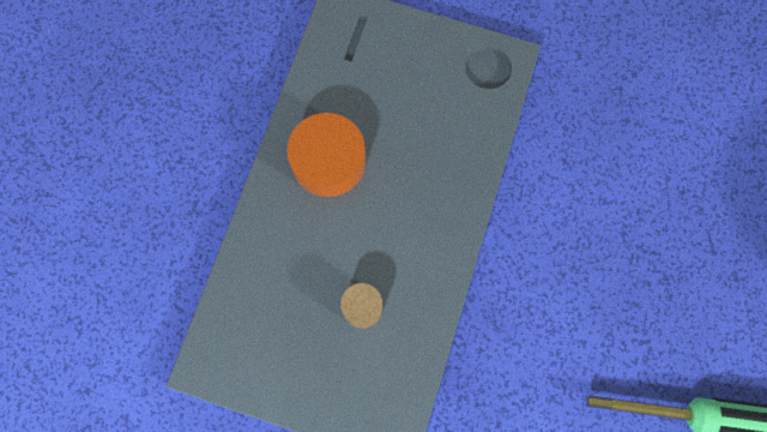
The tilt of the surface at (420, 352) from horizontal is 0 degrees.
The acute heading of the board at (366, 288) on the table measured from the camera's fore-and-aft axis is 18 degrees.
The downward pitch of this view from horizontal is 76 degrees.
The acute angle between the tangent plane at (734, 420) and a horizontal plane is 9 degrees.
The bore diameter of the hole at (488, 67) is 1 in.
